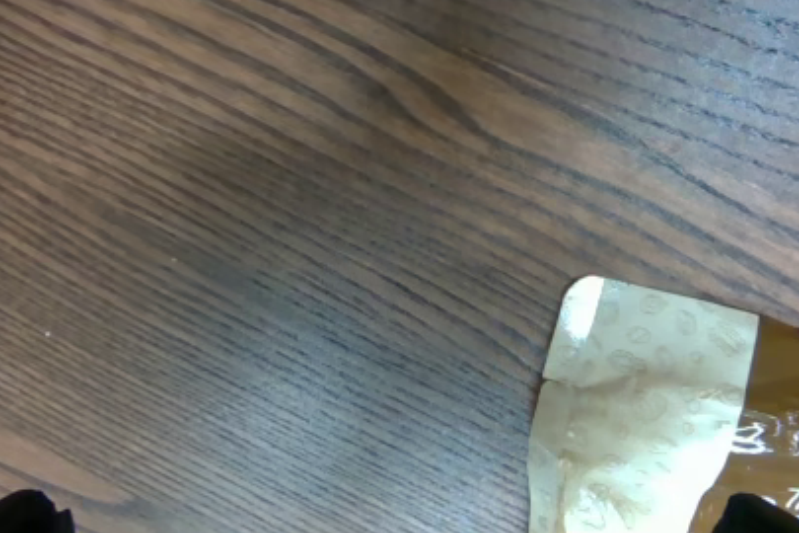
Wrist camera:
Advance the TCP 0.03m along its approach direction: would it remain short of the beige snack pouch at [707, 403]?
a: Yes b: No
-> a
Is my end effector aligned on the beige snack pouch at [707, 403] inside 0.043m?
a: No b: Yes
-> a
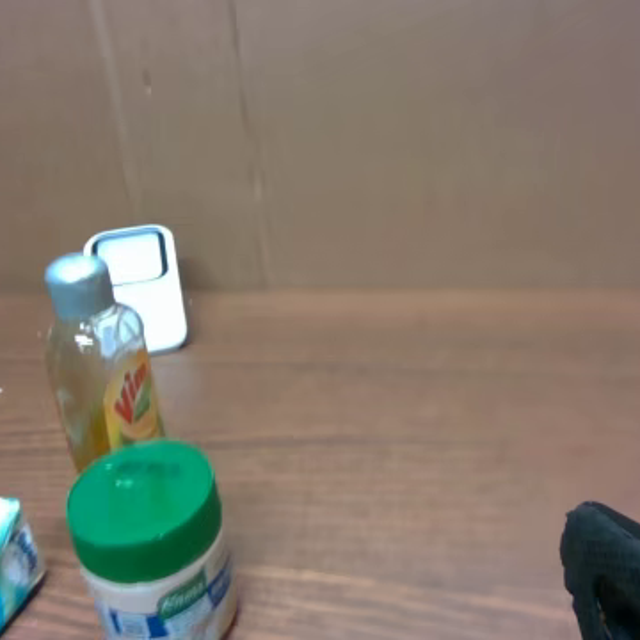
Advance the TCP 0.3m along its approach direction: would it remain short of the ribbed green screw lid at [144, 507]?
a: No b: Yes
-> a
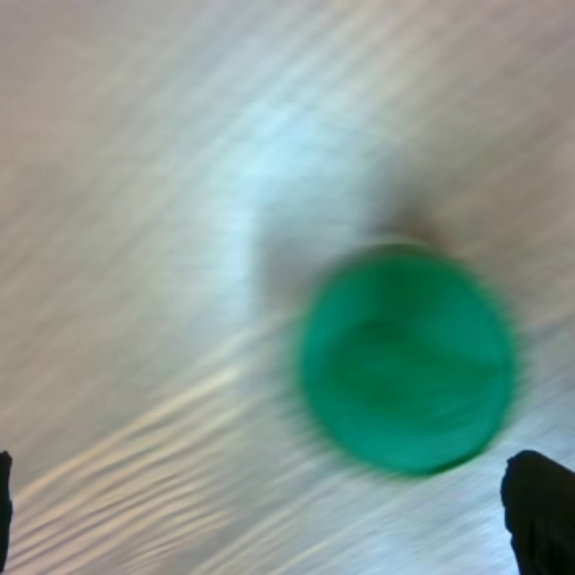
Advance the TCP 0.08m along its approach direction: would it remain short of the green-lidded jar at [408, 364]?
a: No b: Yes
-> a
